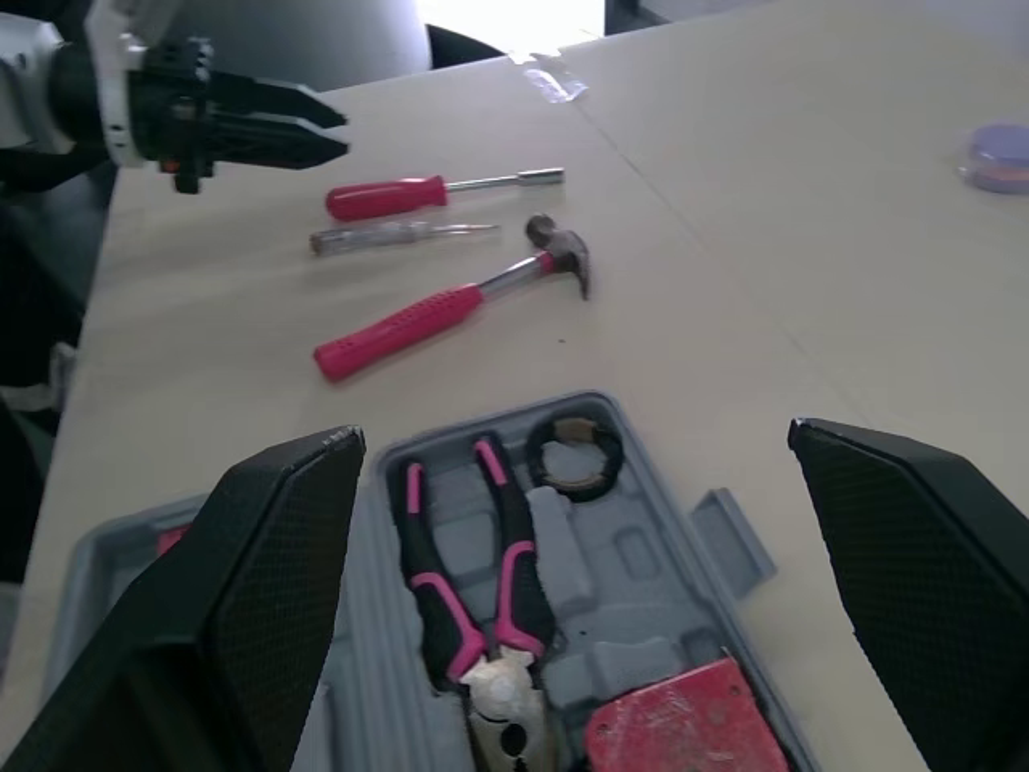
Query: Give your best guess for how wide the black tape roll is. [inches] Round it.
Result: approximately 2 inches
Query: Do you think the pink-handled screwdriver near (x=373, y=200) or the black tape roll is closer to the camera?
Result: the black tape roll
